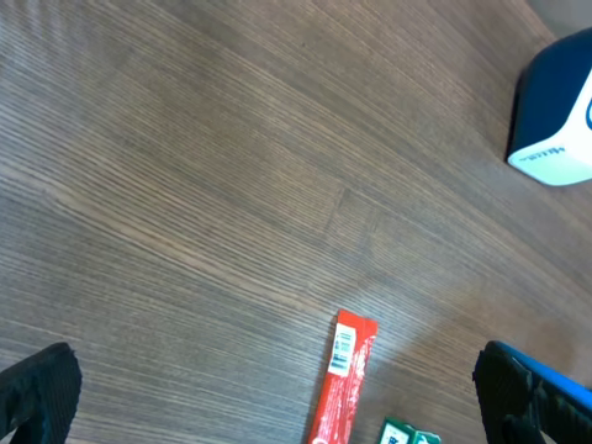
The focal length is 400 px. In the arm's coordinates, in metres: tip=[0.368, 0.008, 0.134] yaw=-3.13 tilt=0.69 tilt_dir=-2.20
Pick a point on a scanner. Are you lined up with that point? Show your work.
Scanner: pixel (587, 105)
Where the gripper would land if lowered vertically: (163, 301)
Error right in the image: about 0.315 m
Error up in the image: about 0.148 m
Image right, in the arm's axes = (cos(yaw), sin(yaw)) = (cos(-3.13), sin(-3.13)) = (-1.000, -0.012)
Image up, in the arm's axes = (-sin(yaw), cos(yaw)) = (0.012, -1.000)
Move = error right * image right + error up * image up = 0.315 * (-1.000, -0.012) + 0.148 * (0.012, -1.000) = (-0.313, -0.152) m
Target = tip + move = (0.368, 0.008) + (-0.313, -0.152) = (0.055, -0.144) m
Length of the move = sqrt((-0.313)^2 + (-0.152)^2) = 0.348 m
Lined up (within 0.02 m)? 0.348 >= 0.02, so no
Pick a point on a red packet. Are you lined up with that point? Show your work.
Red packet: pixel (343, 385)
Where the gripper would land if lowered vertically: (163, 301)
Error right in the image: about 0.121 m
Error up in the image: about -0.061 m
Image right, in the arm's axes = (cos(yaw), sin(yaw)) = (cos(-3.13), sin(-3.13)) = (-1.000, -0.012)
Image up, in the arm's axes = (-sin(yaw), cos(yaw)) = (0.012, -1.000)
Move = error right * image right + error up * image up = 0.121 * (-1.000, -0.012) + (-0.061) * (0.012, -1.000) = (-0.122, 0.060) m
Target = tip + move = (0.368, 0.008) + (-0.122, 0.060) = (0.246, 0.068) m
Length of the move = sqrt((-0.122)^2 + 0.060^2) = 0.136 m
Lined up (within 0.02 m)? 0.136 >= 0.02, so no
